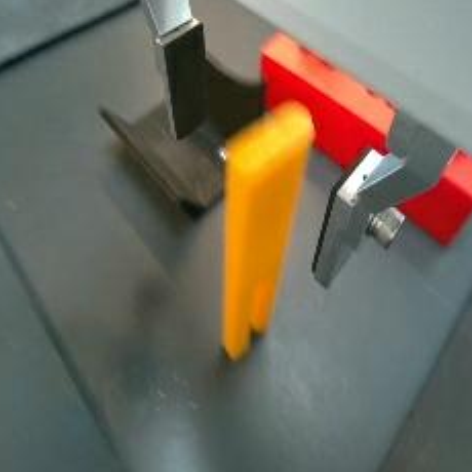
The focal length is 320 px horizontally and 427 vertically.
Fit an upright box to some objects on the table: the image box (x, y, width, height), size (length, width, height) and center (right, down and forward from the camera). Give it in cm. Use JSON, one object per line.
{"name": "orange plastic block", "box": [224, 103, 90, 256], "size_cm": [21.9, 5.3, 15.1], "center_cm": [1.9, -5.9, 24.6]}

